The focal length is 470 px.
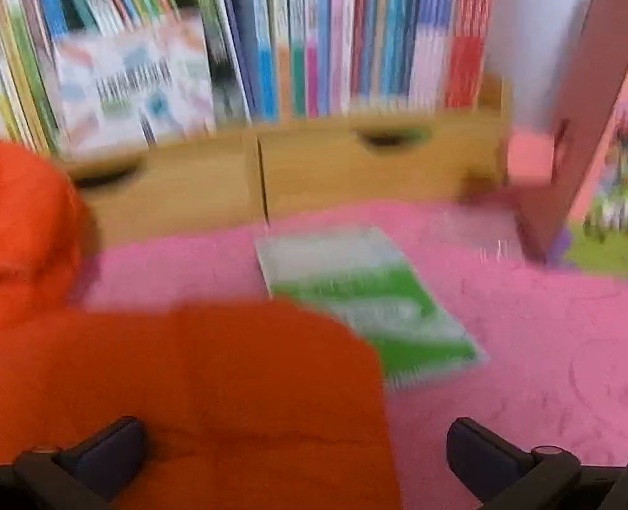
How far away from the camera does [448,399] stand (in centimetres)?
19.5

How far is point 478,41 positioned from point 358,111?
0.148 metres

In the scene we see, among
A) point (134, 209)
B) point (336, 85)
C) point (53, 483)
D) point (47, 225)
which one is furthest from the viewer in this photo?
point (336, 85)

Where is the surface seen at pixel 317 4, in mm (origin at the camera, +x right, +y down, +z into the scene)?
(4, -208, 355)

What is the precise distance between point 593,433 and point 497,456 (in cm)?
10.9

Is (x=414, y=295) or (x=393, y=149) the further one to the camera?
(x=393, y=149)

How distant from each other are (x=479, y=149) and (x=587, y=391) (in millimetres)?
270

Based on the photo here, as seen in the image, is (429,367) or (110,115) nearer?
(429,367)

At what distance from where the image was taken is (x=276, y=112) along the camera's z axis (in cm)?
37.7

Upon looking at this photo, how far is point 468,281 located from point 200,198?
0.674ft

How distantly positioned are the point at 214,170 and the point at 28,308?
0.179 metres

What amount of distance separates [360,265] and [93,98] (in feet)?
0.738

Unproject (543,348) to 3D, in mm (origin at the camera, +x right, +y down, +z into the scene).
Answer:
(120, 46, 224)

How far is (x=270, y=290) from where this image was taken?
285 mm

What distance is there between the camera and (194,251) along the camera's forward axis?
1.142ft

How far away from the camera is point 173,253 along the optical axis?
34.8 cm

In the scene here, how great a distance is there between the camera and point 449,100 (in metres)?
0.431

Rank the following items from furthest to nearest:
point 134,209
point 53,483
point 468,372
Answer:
point 134,209 > point 468,372 > point 53,483

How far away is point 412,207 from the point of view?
39.3 cm

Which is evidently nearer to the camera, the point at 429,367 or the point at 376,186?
the point at 429,367

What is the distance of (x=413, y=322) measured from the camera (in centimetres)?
24.7

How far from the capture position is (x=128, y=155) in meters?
0.331

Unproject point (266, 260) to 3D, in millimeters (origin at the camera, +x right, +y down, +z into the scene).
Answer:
(-32, 4, 320)
